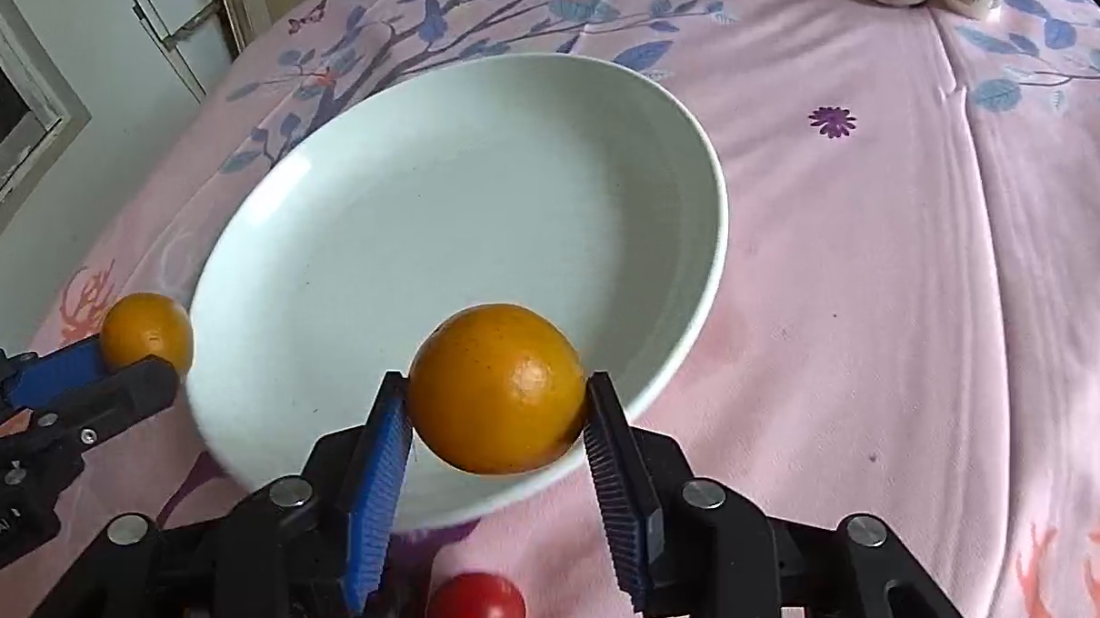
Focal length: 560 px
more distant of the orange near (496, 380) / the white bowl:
white bowl
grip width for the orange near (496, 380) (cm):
3.8
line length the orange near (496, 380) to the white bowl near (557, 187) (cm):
17.0
